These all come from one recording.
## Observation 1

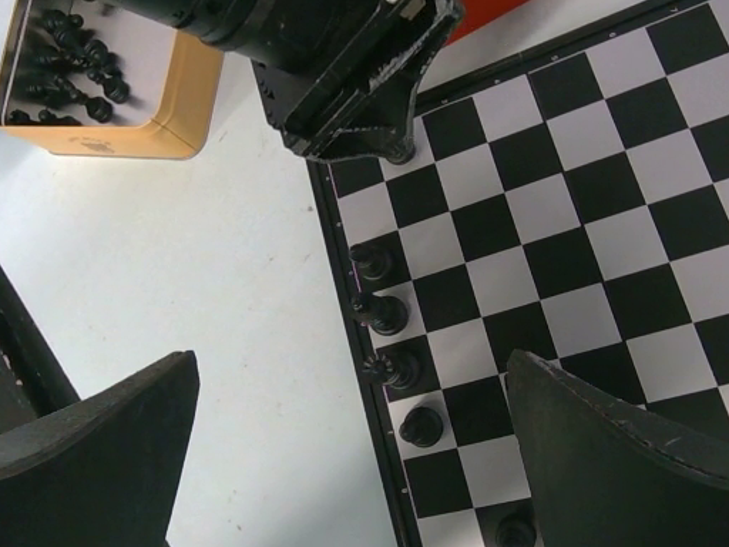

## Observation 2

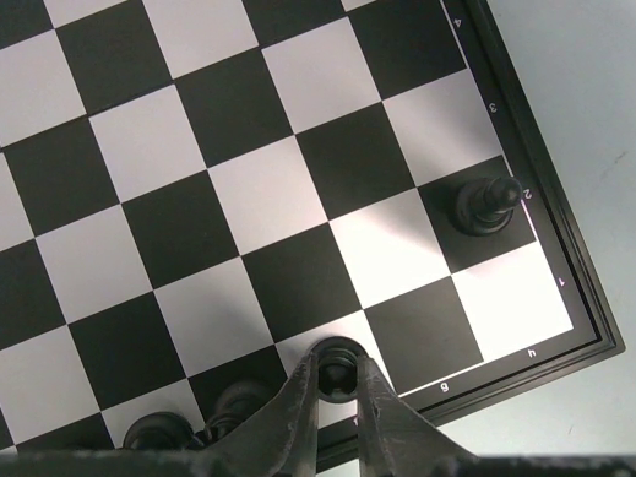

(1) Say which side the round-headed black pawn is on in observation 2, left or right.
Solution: right
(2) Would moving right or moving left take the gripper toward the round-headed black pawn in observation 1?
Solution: right
